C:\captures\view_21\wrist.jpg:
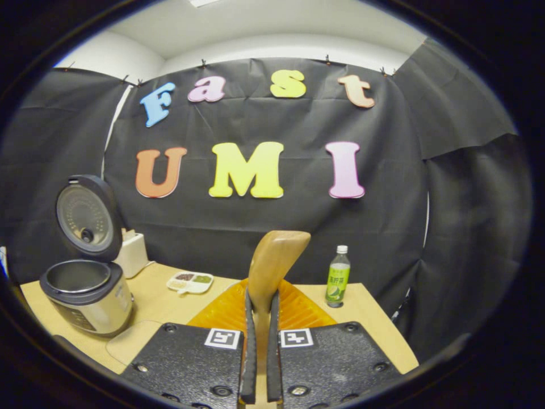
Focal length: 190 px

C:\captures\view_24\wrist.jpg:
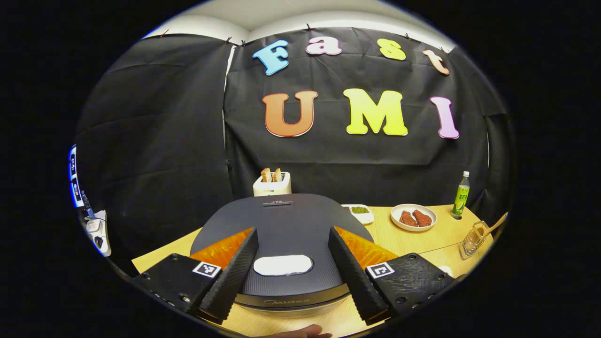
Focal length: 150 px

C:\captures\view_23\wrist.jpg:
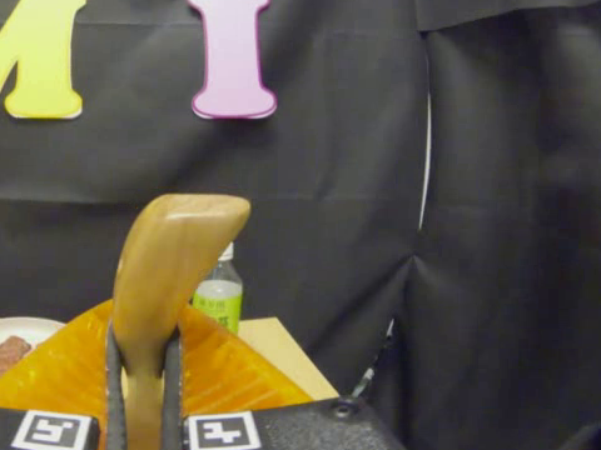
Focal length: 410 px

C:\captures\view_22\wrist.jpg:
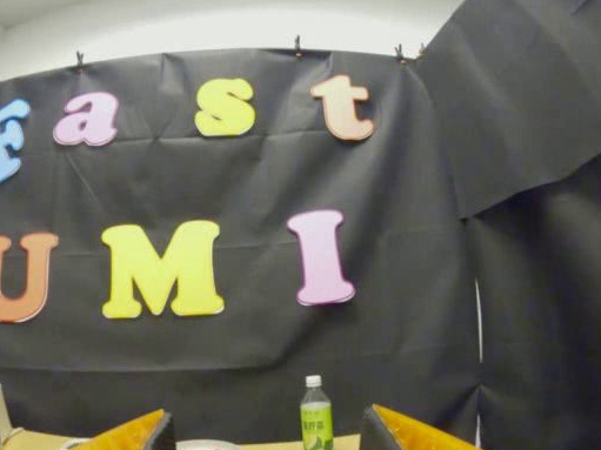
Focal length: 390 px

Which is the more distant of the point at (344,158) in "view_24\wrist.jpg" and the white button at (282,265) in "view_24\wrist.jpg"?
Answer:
point at (344,158) in "view_24\wrist.jpg"
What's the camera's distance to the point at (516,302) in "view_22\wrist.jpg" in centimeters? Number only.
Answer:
85.2
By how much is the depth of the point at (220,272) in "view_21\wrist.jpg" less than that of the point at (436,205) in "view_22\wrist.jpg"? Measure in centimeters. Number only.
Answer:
29.6
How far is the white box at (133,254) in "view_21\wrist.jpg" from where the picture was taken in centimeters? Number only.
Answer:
51.7
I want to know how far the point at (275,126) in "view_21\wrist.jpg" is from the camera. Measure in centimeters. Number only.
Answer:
80.9
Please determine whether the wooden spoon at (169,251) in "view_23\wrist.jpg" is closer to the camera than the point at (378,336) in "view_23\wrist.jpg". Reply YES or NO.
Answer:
YES
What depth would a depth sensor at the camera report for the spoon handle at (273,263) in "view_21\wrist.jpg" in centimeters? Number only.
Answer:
9.8
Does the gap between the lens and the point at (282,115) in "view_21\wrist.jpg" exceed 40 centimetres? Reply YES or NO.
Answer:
YES
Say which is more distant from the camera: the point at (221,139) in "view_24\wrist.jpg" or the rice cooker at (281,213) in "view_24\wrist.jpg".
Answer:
point at (221,139) in "view_24\wrist.jpg"
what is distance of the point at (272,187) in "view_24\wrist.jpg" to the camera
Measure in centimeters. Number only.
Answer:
44.8
